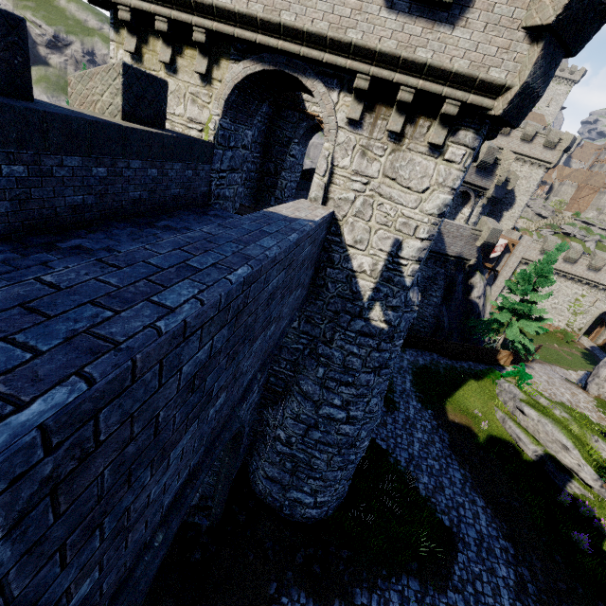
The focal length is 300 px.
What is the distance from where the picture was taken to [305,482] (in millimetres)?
11234

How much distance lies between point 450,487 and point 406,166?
14943 mm

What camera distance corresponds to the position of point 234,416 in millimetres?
4484

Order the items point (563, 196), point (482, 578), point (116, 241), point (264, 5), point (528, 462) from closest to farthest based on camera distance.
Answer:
1. point (116, 241)
2. point (264, 5)
3. point (482, 578)
4. point (528, 462)
5. point (563, 196)

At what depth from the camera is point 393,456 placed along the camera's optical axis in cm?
1541

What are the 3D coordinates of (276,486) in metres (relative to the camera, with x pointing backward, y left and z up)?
(-11.63, 1.04, -7.03)

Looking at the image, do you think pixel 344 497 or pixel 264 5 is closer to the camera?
pixel 264 5

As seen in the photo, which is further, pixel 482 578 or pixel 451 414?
pixel 451 414

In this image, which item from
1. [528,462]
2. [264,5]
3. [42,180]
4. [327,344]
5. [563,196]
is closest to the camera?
[42,180]

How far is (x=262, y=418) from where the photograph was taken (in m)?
11.7

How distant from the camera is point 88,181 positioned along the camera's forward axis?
16.4ft

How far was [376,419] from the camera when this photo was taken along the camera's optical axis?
10578mm

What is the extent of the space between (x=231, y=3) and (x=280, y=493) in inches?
580

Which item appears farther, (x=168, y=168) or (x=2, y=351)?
(x=168, y=168)

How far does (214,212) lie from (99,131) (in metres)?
3.70

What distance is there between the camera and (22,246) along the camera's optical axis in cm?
416

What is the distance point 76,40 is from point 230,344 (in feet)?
326

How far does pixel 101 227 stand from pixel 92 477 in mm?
5130

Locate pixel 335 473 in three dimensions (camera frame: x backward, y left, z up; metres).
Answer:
(-10.96, -1.18, -6.18)

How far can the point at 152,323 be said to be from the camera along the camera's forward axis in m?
1.81

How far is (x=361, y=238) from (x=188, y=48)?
6.40 metres

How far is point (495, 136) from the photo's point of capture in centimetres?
739

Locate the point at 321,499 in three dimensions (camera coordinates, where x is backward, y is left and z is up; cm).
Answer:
(-1139, -69, -739)
